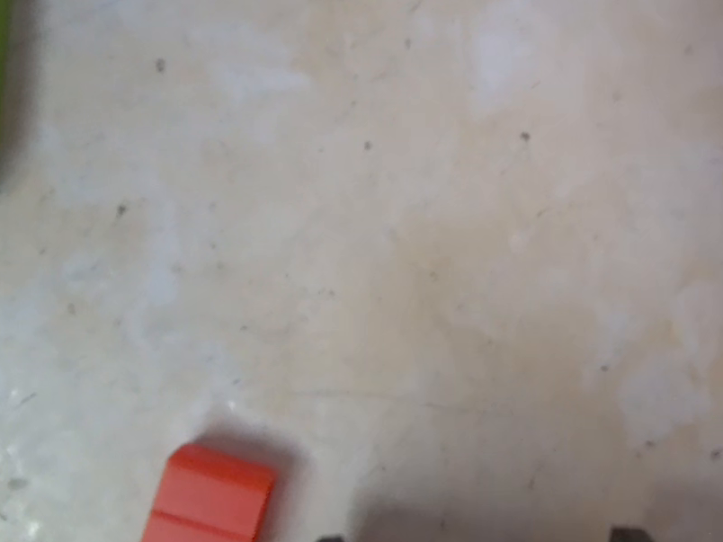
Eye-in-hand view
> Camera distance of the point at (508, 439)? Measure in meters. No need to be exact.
0.10m
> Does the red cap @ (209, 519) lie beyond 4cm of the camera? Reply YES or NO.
YES
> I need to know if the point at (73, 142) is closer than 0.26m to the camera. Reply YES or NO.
YES
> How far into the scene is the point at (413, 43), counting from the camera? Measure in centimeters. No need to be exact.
11cm
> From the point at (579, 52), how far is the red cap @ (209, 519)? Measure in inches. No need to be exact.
4in
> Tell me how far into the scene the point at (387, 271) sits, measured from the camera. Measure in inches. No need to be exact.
4in
